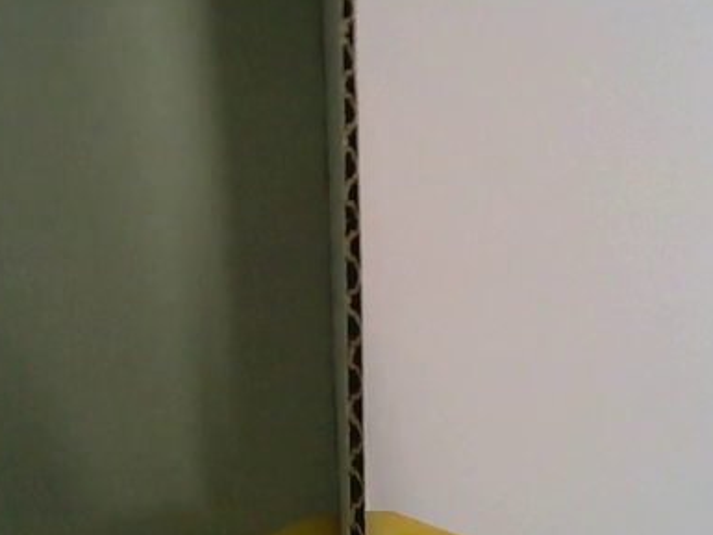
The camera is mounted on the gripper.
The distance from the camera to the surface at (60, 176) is 4 in.
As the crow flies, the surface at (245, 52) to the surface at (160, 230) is 1 in.
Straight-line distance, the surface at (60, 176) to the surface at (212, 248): 1 in.
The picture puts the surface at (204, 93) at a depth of 4 in.
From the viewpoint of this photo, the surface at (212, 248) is 4 in away.
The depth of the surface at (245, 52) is 4 in.
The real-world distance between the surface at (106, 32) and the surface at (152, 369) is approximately 2 in.
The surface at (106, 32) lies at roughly 4 in from the camera.
